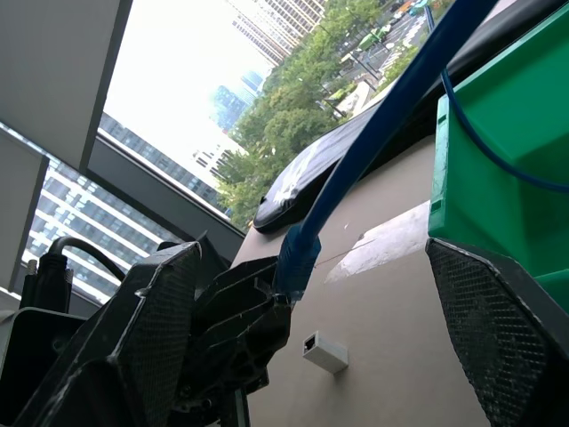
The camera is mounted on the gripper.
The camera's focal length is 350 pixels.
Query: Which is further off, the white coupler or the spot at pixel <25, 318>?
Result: white coupler
